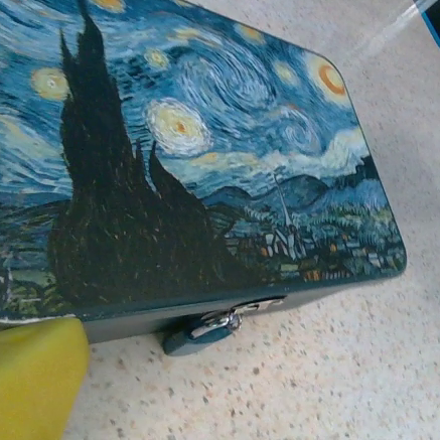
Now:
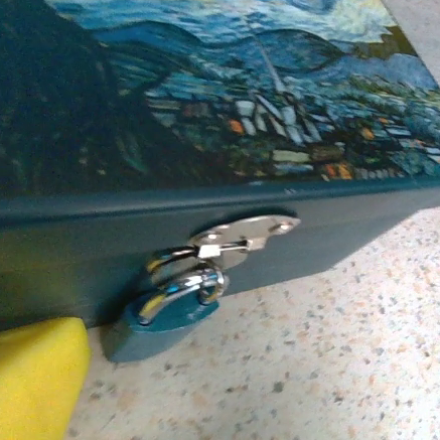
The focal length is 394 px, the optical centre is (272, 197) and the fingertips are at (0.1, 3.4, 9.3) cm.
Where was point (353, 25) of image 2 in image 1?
[338, 161]
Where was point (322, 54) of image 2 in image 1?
[315, 192]
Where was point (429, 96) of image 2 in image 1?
[379, 212]
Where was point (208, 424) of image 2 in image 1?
[212, 386]
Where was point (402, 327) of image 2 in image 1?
[344, 343]
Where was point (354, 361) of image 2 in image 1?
[307, 362]
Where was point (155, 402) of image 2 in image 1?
[182, 369]
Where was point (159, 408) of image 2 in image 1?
[185, 372]
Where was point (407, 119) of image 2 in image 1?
[360, 234]
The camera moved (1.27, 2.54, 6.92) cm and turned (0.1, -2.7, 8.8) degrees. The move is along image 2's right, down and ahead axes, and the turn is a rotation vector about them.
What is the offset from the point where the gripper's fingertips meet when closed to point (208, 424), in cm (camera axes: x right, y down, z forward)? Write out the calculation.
In image 1: (212, 386)
Lens distortion: small
With the camera's turn undone = (212, 386) rotated by (-0.1, 2.7, -8.8) degrees = (260, 392)
Shift in x = 260 - 208 = 52 px
Pixels from centre = 260 - 272 = -12 px
Depth = (focal length * move right - pixels from centre * move ahead) / shift = (394 * 1.27 - (-12) * 6.92) / 52 = (500.38 - (-83.04)) / 52 = 583.42 / 52 = 11.2 cm
Right of the camera = (x - centre x) * depth / focal length = (208 - 272) * 11.2 / 394 = -1.8 cm
Down from the camera = (y - centre y) * depth / focal length = (424 - 197) * 11.2 / 394 = 6.5 cm
Offset = (right, down, depth) - fingertips = (-1.8, 6.5, 11.2) - (0.1, 3.4, 9.3) = (-1.9, 3.1, 1.9) cm
Would closing now pinch that exact spot? no
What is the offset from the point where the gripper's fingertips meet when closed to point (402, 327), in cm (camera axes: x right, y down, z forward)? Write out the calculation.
In image 1: (344, 343)
Lens distortion: small
With the camera's turn undone = (344, 343) rotated by (-0.1, 2.7, -8.8) degrees = (385, 331)
Shift in x = 385 - 402 = -17 px
Pixels from centre = 385 - 272 = 113 px
Depth = (focal length * move right - pixels from centre * move ahead) / shift = (394 * 1.27 - 113 * 6.92) / (-17) = (500.38 - 781.96) / (-17) = -281.58 / (-17) = 16.6 cm
Right of the camera = (x - centre x) * depth / focal length = (402 - 272) * 16.6 / 394 = 5.5 cm
Down from the camera = (y - centre y) * depth / focal length = (327 - 197) * 16.6 / 394 = 5.5 cm
Offset = (right, down, depth) - fingertips = (5.5, 5.5, 16.6) - (0.1, 3.4, 9.3) = (5.4, 2.1, 7.3) cm
Would closing now pinch that exact spot? no
